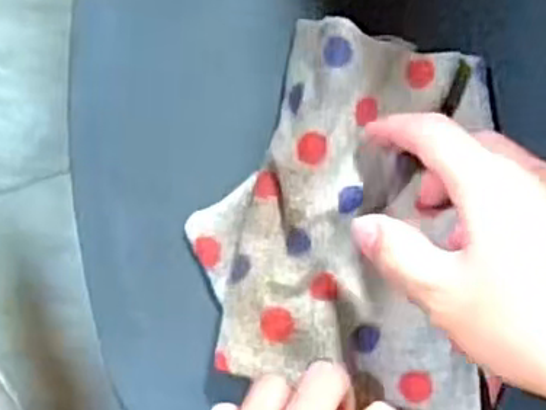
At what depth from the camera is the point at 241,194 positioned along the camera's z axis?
0.40 m

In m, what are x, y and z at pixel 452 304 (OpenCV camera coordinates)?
(0.059, 0.033, 0.294)

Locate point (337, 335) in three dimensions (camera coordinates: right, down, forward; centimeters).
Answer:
(2.7, 5.4, 37.9)

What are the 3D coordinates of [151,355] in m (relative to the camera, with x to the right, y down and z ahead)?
(-0.052, 0.065, 0.399)

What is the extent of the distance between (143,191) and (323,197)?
0.279ft

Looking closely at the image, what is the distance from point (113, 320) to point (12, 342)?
44.5 cm

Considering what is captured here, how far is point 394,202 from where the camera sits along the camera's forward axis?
0.41 m

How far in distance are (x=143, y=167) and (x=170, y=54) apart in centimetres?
5.3

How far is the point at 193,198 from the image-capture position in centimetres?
41.3

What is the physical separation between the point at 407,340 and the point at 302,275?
52mm

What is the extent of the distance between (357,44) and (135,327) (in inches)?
6.05

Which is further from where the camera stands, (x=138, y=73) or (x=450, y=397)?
(x=138, y=73)

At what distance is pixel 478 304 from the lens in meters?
0.29

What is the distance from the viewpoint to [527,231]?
0.955 ft

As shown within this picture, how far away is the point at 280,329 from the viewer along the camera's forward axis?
37.3cm

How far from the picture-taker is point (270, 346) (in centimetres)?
37.0

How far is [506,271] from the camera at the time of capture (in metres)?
0.29

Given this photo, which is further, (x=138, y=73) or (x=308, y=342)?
(x=138, y=73)

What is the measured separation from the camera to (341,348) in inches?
14.91

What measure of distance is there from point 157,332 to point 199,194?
6.3cm
